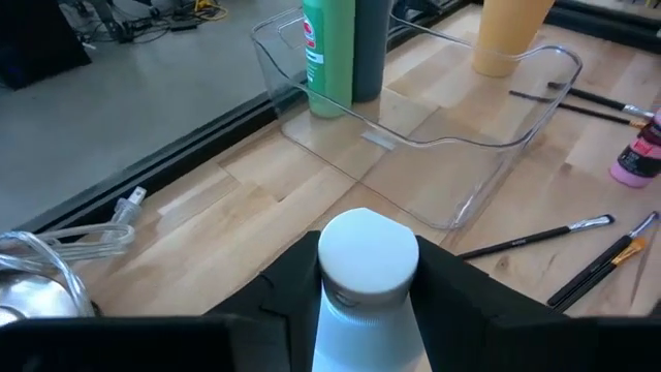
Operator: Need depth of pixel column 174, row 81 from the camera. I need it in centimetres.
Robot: Estimated at 201.4 cm.
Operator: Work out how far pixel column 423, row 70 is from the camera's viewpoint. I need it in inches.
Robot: About 18.0 in from the camera.
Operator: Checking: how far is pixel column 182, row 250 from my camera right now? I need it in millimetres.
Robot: About 275 mm from the camera.
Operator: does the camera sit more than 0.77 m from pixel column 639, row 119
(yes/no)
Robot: No.
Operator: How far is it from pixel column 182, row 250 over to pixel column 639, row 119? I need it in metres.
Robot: ~0.508 m
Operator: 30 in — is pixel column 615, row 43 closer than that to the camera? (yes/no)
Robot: Yes.
